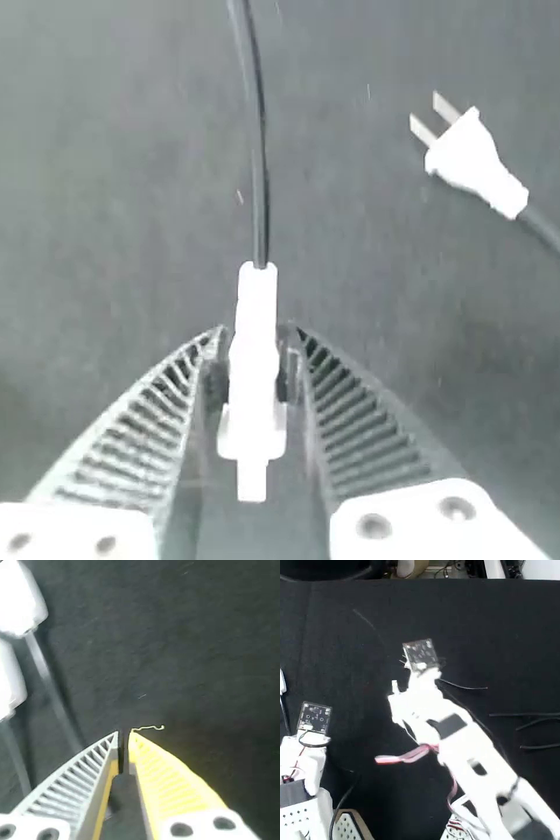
Query: The point at x=78, y=95 vs the white plug at x=252, y=391, which is nearer the lens?
Result: white plug at x=252, y=391
Query: In terms of depth, which comes first from the camera: the point at x=412, y=256 or the point at x=350, y=61?
Result: point at x=412, y=256
Query: Distance of the point at x=57, y=329 from the lens in mm? A rough figure will do. Leave out the unit.
Result: 231
Query: Could you tell me how far apart the point at x=350, y=61 and the white plug at x=252, y=391 really are in mm? A rough figure will do. Leave out the unit.
Result: 172
Query: For my depth test, please say which of the point at x=512, y=245 and the point at x=30, y=111 is the farther object.
Result: point at x=30, y=111
